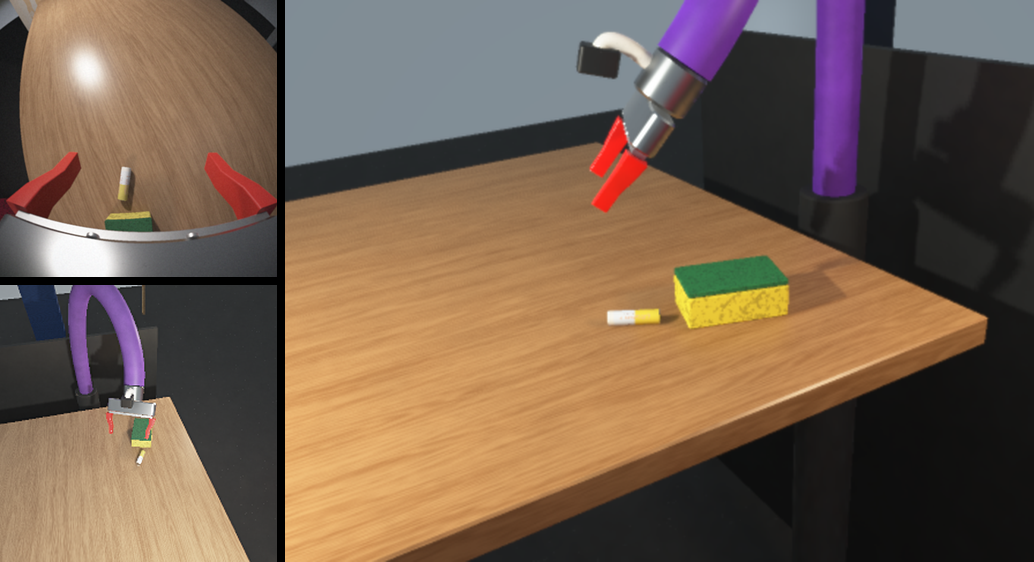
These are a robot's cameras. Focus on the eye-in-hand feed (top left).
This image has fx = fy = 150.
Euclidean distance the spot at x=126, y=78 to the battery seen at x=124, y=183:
19.3 cm.
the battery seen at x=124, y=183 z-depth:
20.8 cm.
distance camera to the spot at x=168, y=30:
30.8 cm.
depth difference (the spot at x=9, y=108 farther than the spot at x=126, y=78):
91.9 cm.
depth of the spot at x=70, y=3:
38.1 cm.
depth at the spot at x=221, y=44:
30.0 cm.
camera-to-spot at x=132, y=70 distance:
27.3 cm.
